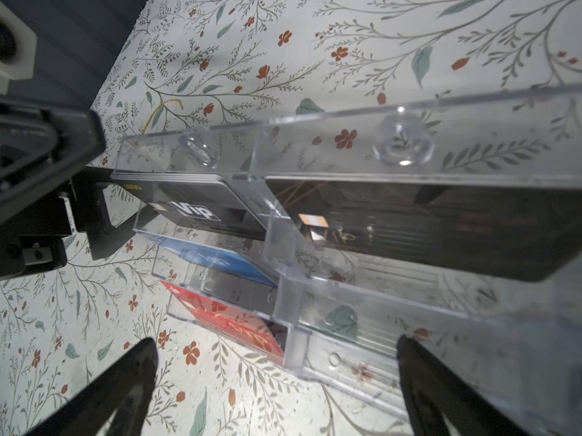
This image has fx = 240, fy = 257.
1. Find the depth of the surface at <419, 280>. A rough figure will do. Don't use digits.
fourteen centimetres
2. Find the depth of the surface at <84, 372>. A rough figure will do. Don't use digits.
twenty-four centimetres
3. Find the depth of the surface at <465, 310>. A rough figure will do. Don't use digits.
thirteen centimetres
4. Find the depth of the surface at <383, 47>. A rough figure will do. Don't use digits.
twenty centimetres
5. Find the depth of the surface at <525, 39>. A rough figure will do. Don't use digits.
sixteen centimetres
6. Find the depth of the surface at <47, 351>. A rough figure will do. Don't use digits.
twenty-eight centimetres
7. The surface at <561, 396> — depth? A rough figure will do. Don't use digits.
eleven centimetres
